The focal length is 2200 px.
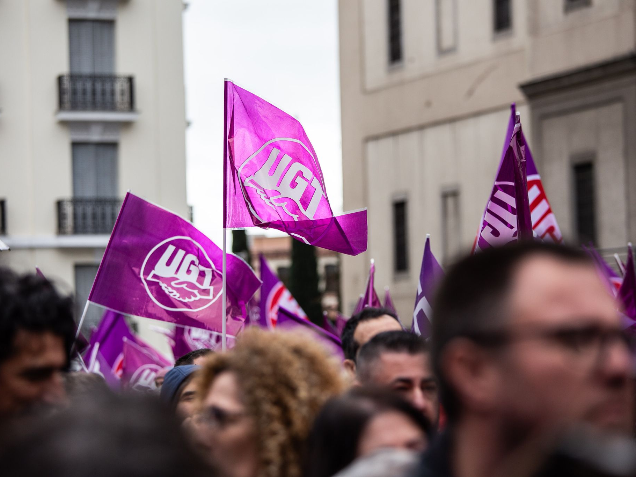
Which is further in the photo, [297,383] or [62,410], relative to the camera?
[297,383]

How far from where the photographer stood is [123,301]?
47.9 ft

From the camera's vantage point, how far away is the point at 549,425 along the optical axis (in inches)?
136

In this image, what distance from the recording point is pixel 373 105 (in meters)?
56.9

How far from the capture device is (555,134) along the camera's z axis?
4813cm

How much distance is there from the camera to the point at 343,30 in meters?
59.5

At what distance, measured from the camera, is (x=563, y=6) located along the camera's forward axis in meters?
47.1

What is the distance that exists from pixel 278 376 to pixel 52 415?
2.12 meters

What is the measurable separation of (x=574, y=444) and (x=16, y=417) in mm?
2306

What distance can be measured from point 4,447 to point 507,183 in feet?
37.5

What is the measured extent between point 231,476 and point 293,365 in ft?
5.50

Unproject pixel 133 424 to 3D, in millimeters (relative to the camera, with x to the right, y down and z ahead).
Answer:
(-223, 224, 2660)

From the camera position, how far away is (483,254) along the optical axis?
3830 mm

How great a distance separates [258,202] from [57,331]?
846cm

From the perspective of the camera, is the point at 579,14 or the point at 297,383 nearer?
the point at 297,383

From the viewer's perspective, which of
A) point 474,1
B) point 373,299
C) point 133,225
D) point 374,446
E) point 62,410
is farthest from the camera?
point 474,1

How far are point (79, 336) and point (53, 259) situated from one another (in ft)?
159

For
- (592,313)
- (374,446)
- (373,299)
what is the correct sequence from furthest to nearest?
1. (373,299)
2. (374,446)
3. (592,313)

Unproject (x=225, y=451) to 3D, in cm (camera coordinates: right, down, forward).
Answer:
(-20, 47, 484)

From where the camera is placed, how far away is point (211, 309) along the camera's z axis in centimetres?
1512

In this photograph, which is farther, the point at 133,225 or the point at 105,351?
the point at 105,351

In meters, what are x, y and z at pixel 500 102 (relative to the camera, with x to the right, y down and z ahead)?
(4.17, -3.12, 50.47)

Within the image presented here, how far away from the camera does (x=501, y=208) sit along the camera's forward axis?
13813mm
